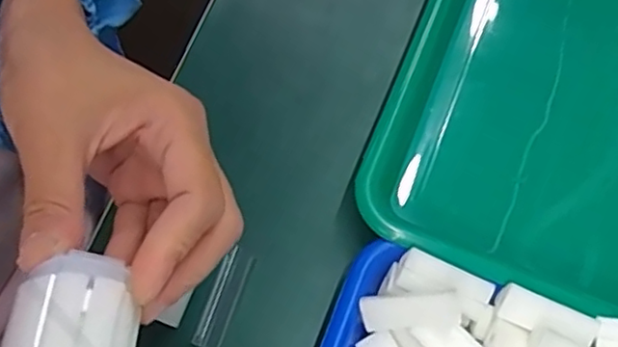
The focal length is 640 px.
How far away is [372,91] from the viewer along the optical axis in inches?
15.37

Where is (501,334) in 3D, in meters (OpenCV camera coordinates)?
(0.092, 0.077, 0.304)

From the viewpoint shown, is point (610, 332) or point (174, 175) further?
point (610, 332)

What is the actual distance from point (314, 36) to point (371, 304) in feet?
0.603

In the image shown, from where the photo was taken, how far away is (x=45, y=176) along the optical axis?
8.85 inches

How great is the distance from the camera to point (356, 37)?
1.327 ft

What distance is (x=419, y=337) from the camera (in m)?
0.303

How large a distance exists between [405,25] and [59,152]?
0.245 metres

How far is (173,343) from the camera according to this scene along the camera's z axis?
0.325 metres

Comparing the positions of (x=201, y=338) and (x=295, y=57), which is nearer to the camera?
(x=201, y=338)

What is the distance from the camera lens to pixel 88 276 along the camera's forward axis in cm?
20.6

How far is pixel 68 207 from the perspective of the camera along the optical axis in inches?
8.81

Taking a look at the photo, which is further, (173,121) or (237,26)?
(237,26)

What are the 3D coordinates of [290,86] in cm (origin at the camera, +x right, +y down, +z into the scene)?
(-1.1, -5.3, 39.6)

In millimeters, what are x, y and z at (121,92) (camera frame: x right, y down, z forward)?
(-71, -31, 243)

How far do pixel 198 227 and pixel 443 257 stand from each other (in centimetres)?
14.1

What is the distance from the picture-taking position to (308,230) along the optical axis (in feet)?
1.167

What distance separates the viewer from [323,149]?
37.7cm

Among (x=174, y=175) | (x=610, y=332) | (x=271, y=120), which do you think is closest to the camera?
(x=174, y=175)

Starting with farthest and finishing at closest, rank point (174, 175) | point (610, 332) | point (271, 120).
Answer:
point (271, 120), point (610, 332), point (174, 175)

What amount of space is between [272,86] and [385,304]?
0.161 m

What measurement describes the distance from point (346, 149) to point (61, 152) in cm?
18.4

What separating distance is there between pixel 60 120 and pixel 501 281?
0.214m
